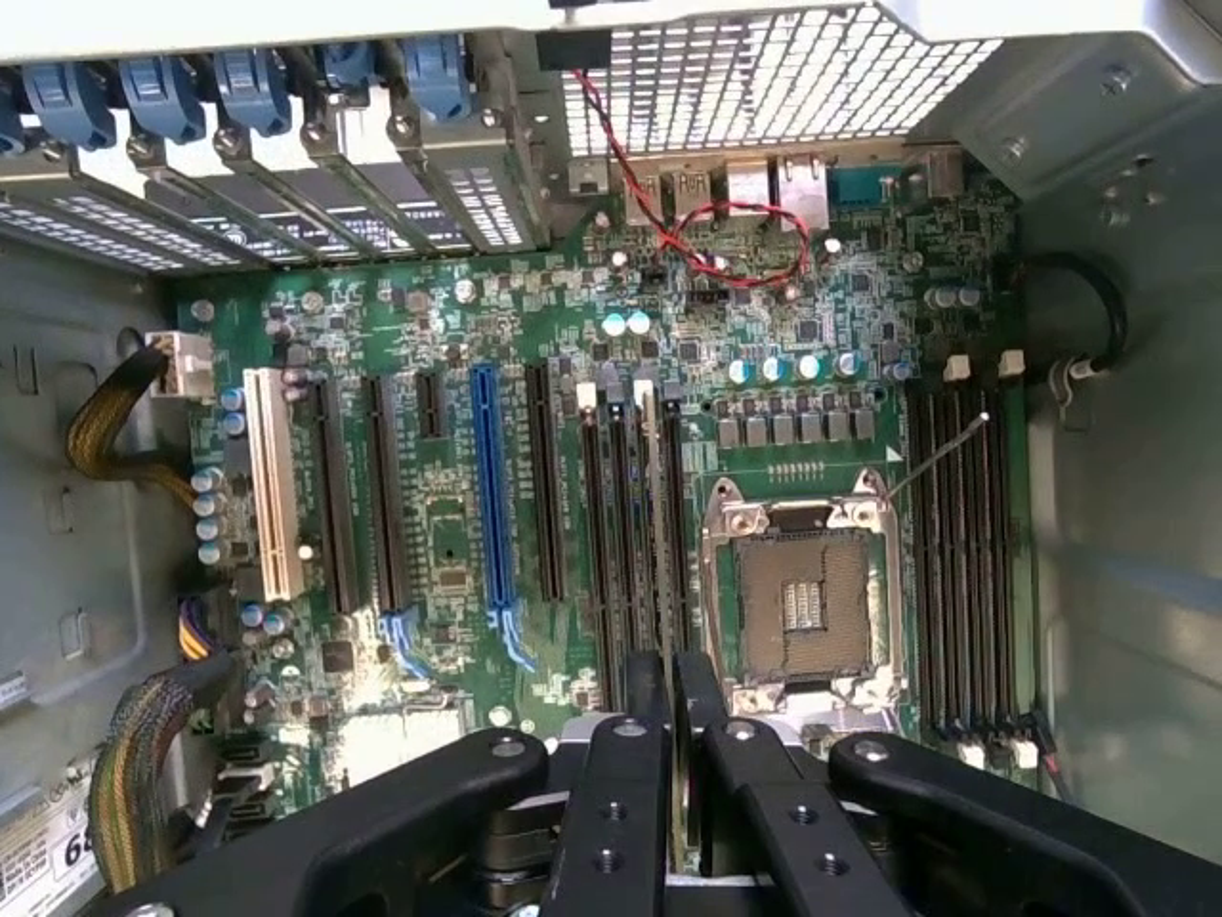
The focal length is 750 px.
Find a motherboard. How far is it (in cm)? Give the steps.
Location: (489, 476)
Edges: (197, 515), (1024, 463)
Size in the image = √((1024 − 197)² + (515 − 463)²) = 829 px
Real size ≈ 31.8 cm
Distance from the camera = focal length × real size / size in the image = 750 × 31.8 / 829 = 28.8 cm
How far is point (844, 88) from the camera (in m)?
0.20
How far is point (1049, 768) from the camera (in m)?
0.28
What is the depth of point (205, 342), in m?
0.28
